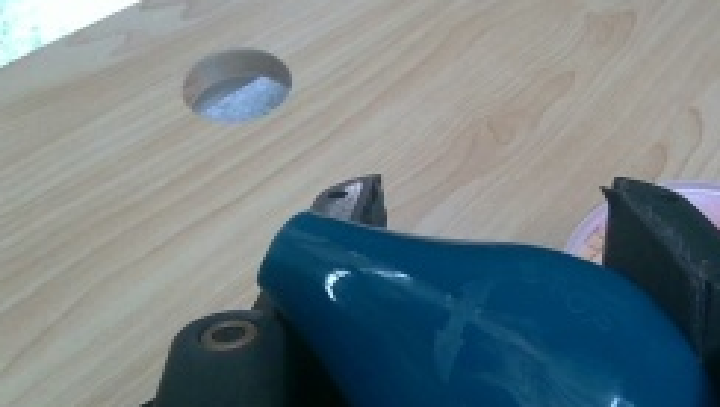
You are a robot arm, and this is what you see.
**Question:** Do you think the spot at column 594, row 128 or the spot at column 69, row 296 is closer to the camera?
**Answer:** the spot at column 69, row 296

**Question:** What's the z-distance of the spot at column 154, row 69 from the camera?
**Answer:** ~31.7 cm

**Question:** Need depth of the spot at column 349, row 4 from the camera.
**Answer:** ~34.4 cm

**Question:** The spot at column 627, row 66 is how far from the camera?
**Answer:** ~31.3 cm

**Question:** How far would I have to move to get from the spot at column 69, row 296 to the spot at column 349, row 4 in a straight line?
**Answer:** ~19.9 cm

